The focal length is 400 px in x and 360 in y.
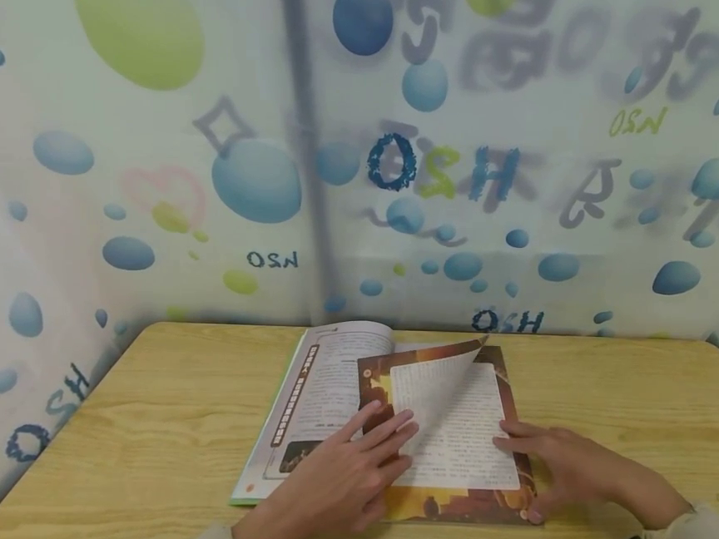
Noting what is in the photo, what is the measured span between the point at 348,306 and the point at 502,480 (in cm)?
36.3

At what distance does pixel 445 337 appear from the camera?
690 millimetres

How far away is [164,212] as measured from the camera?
1.950 ft

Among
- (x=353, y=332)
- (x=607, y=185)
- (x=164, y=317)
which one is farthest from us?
(x=164, y=317)

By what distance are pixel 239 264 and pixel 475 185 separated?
38.2 cm

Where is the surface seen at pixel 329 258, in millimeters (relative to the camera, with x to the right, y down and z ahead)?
(-46, -19, 624)

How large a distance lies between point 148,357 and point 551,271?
65.2 cm

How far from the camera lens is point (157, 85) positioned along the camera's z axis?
1.567ft

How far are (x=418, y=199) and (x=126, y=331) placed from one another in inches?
21.65

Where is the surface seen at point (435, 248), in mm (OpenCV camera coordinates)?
(114, -35, 585)

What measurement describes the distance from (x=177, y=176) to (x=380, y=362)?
0.380m

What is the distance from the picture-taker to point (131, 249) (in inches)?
24.99

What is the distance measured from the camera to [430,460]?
0.489 m

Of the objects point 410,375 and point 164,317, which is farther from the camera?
point 164,317

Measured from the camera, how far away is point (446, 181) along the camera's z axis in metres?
0.509

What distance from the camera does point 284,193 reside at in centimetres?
54.6

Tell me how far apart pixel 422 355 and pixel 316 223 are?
0.255 meters

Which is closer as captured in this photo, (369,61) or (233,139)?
(369,61)

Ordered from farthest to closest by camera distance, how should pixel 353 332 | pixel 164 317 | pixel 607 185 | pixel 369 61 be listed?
1. pixel 164 317
2. pixel 353 332
3. pixel 607 185
4. pixel 369 61

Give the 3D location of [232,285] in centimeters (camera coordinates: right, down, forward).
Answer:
(-20.7, 2.9, 67.7)

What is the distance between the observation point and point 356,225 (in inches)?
23.05

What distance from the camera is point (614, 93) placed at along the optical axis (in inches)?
16.37

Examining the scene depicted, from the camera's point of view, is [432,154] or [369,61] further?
[432,154]
